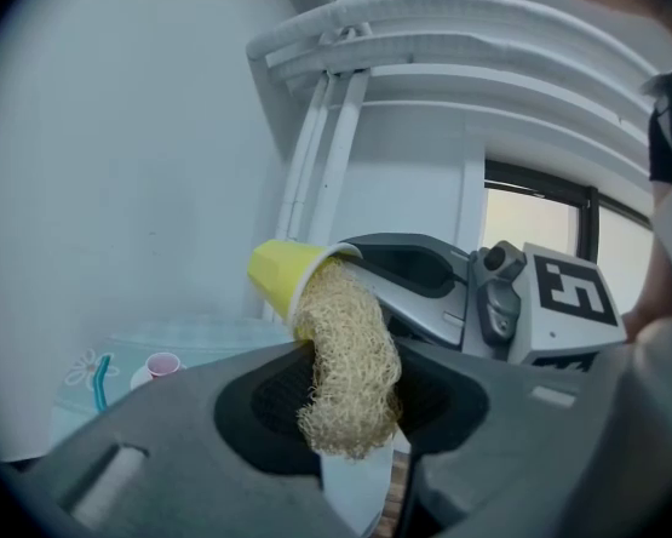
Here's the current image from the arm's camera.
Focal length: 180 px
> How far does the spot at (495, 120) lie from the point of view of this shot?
Roughly 557 mm.
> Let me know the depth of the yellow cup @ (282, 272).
Roughly 113 mm.
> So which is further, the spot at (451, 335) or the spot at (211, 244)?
The spot at (211, 244).
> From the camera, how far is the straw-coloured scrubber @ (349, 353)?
Roughly 81 mm.
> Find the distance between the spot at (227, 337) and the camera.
Roughly 586 mm.
